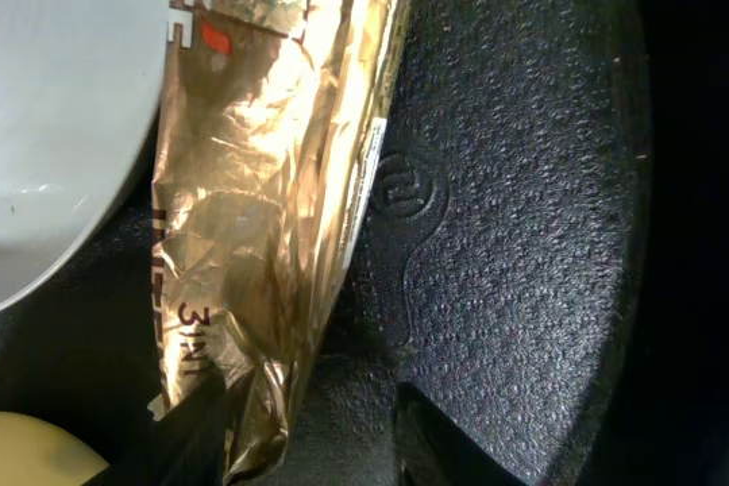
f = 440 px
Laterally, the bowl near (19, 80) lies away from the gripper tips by 7.5 cm left.
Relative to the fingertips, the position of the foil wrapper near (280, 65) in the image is higher.
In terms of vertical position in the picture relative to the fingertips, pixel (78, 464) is further down.
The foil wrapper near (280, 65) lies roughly 6.9 cm from the fingertips.
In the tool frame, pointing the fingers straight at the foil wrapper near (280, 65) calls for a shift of 0.5 cm left and 6.7 cm up.
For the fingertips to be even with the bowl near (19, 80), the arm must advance 4.9 cm.
